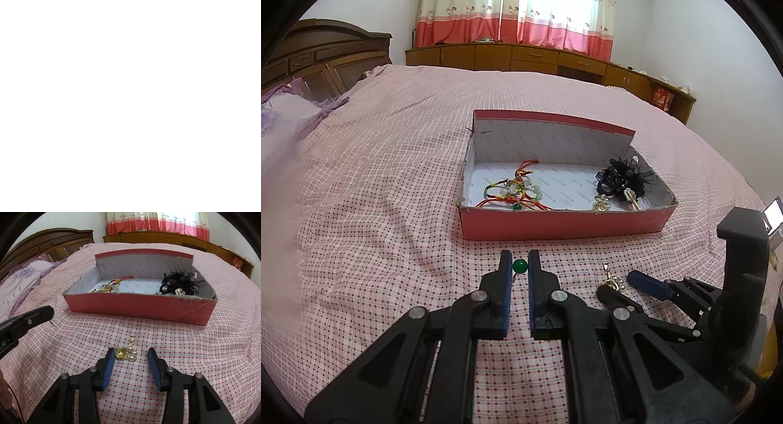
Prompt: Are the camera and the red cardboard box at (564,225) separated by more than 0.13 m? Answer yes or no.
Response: yes

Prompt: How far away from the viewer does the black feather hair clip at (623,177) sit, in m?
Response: 0.264

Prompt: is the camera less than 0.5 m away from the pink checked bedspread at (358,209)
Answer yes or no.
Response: yes

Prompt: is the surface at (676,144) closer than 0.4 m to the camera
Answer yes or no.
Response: no

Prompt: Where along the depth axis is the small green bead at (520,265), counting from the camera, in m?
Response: 0.120

